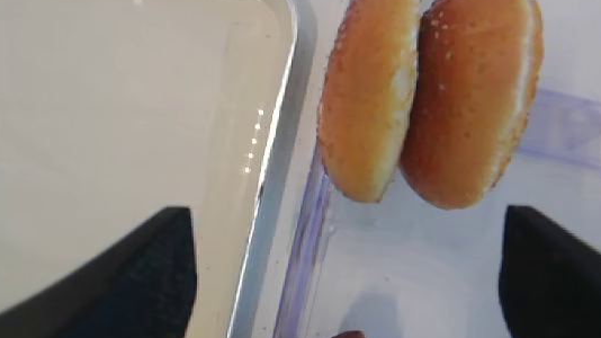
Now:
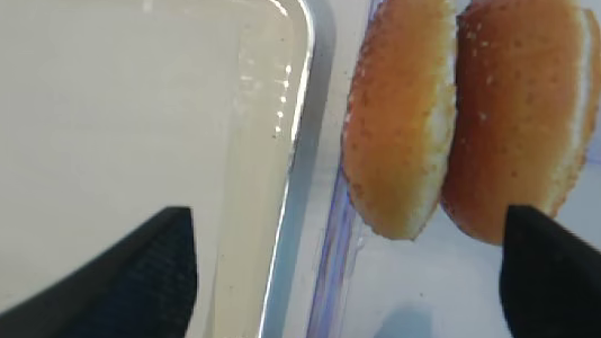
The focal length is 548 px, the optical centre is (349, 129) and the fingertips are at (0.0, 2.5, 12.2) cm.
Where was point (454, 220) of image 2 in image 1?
[416, 188]
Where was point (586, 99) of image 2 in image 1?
[528, 70]
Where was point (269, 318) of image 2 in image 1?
[243, 301]
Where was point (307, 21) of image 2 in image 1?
[292, 16]
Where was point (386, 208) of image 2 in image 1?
[354, 163]
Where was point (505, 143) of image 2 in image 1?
[460, 108]
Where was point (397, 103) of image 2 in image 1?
[367, 67]
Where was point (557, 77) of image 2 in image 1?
[504, 51]
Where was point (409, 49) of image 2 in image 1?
[378, 21]
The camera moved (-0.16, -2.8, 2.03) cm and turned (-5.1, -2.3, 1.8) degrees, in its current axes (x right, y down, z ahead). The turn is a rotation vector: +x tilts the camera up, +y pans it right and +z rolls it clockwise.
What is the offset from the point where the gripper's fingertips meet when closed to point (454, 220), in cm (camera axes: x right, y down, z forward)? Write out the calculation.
Match in image 1: (416, 188)
Lens distortion: small
Without the rotation = (416, 188) rotated by (5.1, 2.3, -1.8) degrees = (439, 137)
Parallax in y = 137 - 220 = -83 px
Pixels from centre = 137 - 129 = 8 px
Depth = (focal length * move down - pixels from centre * move ahead) / parallax = (548 * (-2.8) - 8 * 2.03) / (-83) = (-1534.4 - 16.24) / (-83) = -1550.64 / (-83) = 18.7 cm
Right of the camera = (x - centre x) * depth / focal length = (454 - 349) * 18.7 / 548 = 3.6 cm
Down from the camera = (y - centre y) * depth / focal length = (220 - 129) * 18.7 / 548 = 3.1 cm
Offset = (right, down, depth) - fingertips = (3.6, 3.1, 18.7) - (0.0, 2.5, 12.2) = (3.6, 0.6, 6.5) cm
Would closing now pinch that exact spot? no
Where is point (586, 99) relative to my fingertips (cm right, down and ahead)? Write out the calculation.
Match in image 1: (528, 70)
Lens distortion: small
Without the rotation = (528, 70) rotated by (5.1, 2.3, -1.8) degrees = (553, 13)
Parallax in y = 13 - 99 = -86 px
Pixels from centre = 13 - 129 = -116 px
Depth = (focal length * move down - pixels from centre * move ahead) / parallax = (548 * (-2.8) - (-116) * 2.03) / (-86) = (-1534.4 - (-235.48)) / (-86) = -1298.92 / (-86) = 15.1 cm
Right of the camera = (x - centre x) * depth / focal length = (586 - 349) * 15.1 / 548 = 6.5 cm
Down from the camera = (y - centre y) * depth / focal length = (99 - 129) * 15.1 / 548 = -0.8 cm
Offset = (right, down, depth) - fingertips = (6.5, -0.8, 15.1) - (0.0, 2.5, 12.2) = (6.5, -3.3, 2.9) cm
Would closing now pinch that exact spot? no
